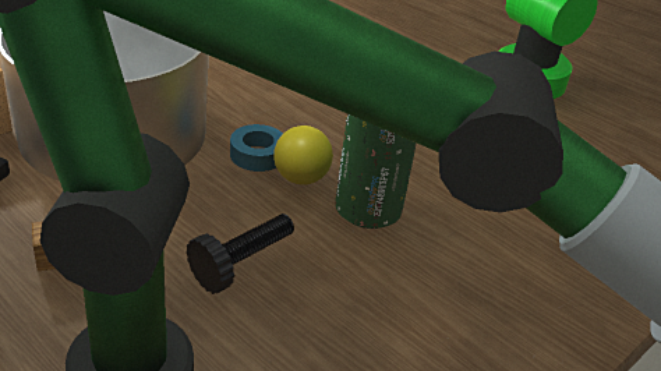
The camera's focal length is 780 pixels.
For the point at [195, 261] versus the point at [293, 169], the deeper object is the point at [293, 169].
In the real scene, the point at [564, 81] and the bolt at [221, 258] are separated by 510 mm, point to point.
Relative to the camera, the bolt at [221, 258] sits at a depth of 610 mm.
